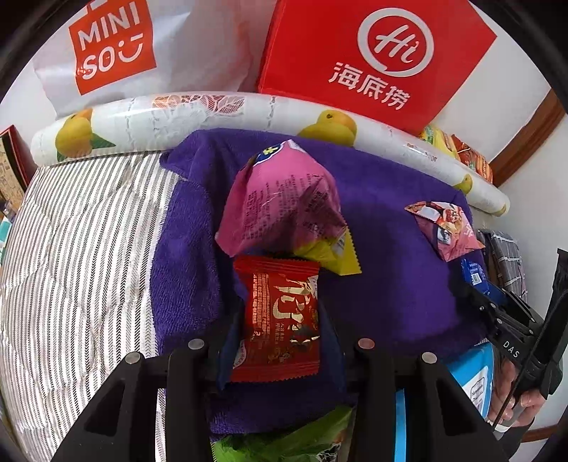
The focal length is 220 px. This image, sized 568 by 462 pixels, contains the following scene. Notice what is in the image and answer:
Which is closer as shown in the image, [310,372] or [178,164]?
[310,372]

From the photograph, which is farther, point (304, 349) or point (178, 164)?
point (178, 164)

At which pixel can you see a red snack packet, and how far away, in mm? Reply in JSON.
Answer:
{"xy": [280, 320], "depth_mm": 107}

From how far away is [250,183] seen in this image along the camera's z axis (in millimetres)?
123

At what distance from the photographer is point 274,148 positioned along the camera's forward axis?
0.130 metres

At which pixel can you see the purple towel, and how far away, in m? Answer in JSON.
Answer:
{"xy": [391, 270], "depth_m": 0.184}

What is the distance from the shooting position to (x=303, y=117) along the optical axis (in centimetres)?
16.0

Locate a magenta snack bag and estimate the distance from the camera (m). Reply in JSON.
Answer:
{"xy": [280, 206], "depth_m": 0.115}

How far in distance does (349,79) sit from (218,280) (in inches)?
8.81

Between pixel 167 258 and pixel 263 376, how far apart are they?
0.080 meters

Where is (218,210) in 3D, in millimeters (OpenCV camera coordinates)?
(-41, -24, 139)

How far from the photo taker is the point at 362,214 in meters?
0.200

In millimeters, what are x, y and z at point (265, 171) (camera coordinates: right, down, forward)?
(-9, -44, 122)

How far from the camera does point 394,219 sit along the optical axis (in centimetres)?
21.2

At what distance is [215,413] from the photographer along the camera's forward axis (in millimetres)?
80

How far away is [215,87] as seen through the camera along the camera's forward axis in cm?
16.5

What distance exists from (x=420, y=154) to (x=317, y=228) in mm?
180

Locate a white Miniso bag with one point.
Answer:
[114, 46]

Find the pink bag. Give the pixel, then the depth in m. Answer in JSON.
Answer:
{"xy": [444, 227], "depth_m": 0.177}

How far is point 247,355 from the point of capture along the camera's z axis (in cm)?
9.9

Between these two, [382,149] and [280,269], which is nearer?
[280,269]

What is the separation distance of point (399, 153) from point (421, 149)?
0.039m
